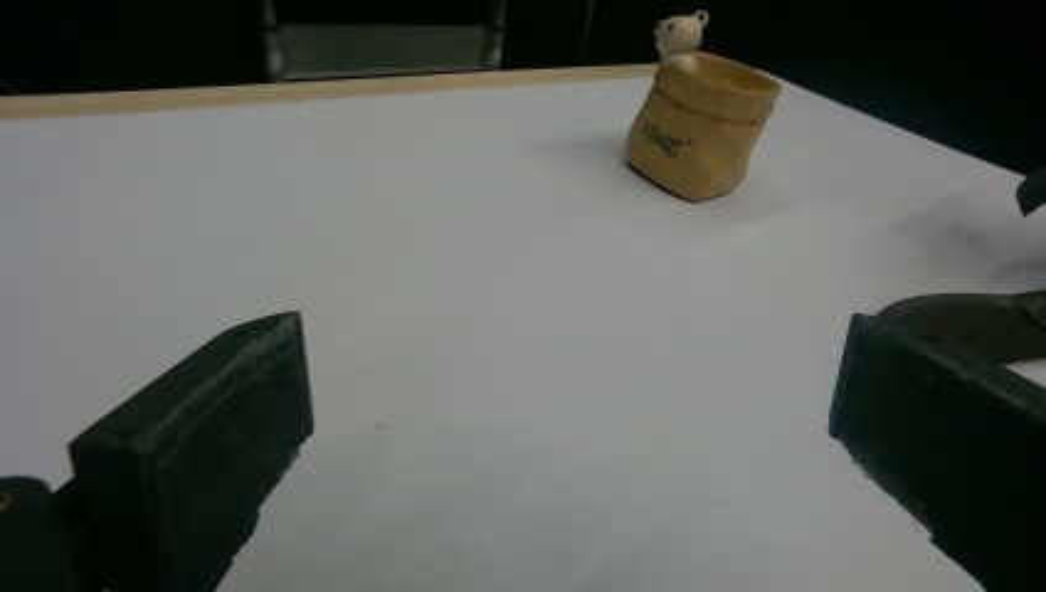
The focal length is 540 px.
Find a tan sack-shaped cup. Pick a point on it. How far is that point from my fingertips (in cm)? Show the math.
Where the fingertips would meet: pixel (571, 326), depth ≈ 11.2 cm
Tan sack-shaped cup: pixel (701, 131), depth ≈ 33.2 cm
Forward = object depth - fingertip depth = 33.2 - 11.2 = 22.0 cm
Right of the fingertips ≈ 10.2 cm
Down from the fingertips ≈ -10.8 cm
Distance = sqrt(forward^2 + right^2 + down^2) = sqrt(22.0^2 + 10.2^2 + (-10.8)^2) = 26.5 cm
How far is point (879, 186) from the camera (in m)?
0.446
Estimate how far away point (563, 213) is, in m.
0.324
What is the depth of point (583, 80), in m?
0.600
